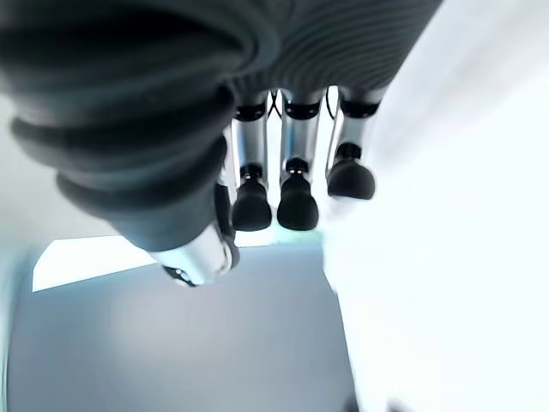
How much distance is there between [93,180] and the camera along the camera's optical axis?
0.065 metres

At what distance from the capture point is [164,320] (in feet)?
2.944

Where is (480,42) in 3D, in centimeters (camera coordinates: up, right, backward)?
(15.4, 19.1, -23.4)

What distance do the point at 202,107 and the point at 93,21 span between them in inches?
0.91

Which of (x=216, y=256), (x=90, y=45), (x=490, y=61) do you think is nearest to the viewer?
(x=90, y=45)

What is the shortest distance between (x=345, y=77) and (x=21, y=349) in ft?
4.065

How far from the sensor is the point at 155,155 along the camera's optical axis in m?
0.061

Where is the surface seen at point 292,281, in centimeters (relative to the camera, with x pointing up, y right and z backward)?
(-21.7, 11.0, -94.9)

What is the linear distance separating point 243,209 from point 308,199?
0.037m

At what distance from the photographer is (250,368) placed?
33.69 inches

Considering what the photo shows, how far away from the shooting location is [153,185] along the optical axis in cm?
6.8

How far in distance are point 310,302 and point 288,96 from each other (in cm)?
89.4

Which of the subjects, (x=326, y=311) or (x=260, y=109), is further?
(x=326, y=311)

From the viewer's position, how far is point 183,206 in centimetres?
7.7

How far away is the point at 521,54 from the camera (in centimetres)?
20.9

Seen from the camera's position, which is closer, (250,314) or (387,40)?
(387,40)

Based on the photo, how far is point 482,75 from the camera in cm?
24.6

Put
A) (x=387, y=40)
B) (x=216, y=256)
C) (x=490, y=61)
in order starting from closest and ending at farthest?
(x=387, y=40)
(x=216, y=256)
(x=490, y=61)

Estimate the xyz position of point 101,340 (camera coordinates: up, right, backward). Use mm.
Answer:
(-394, -520, -884)

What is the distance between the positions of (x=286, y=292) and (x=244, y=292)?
0.145 m

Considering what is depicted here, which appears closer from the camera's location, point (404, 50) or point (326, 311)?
point (404, 50)

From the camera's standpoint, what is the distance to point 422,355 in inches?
22.07

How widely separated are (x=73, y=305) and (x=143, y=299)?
0.238 meters
